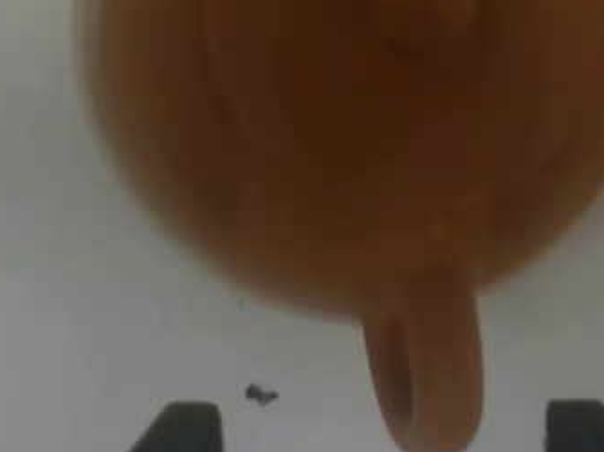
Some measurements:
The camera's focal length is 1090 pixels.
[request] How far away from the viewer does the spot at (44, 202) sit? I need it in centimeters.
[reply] Its depth is about 21.4 cm.
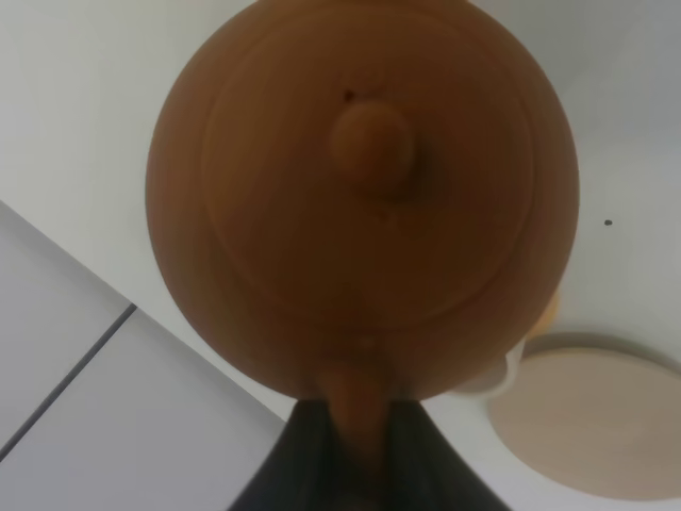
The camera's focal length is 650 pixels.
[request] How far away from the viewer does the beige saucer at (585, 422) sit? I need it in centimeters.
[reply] Its depth is about 31.0 cm.
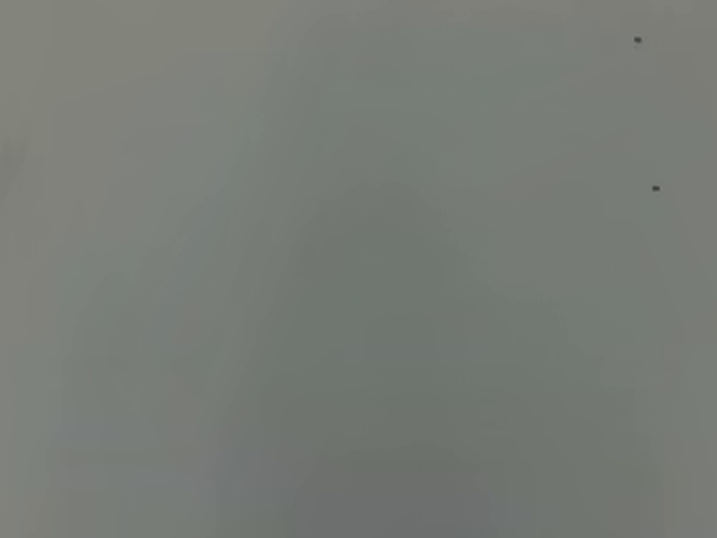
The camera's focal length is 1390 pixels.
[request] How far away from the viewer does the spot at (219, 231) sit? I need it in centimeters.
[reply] Its depth is about 42.1 cm.
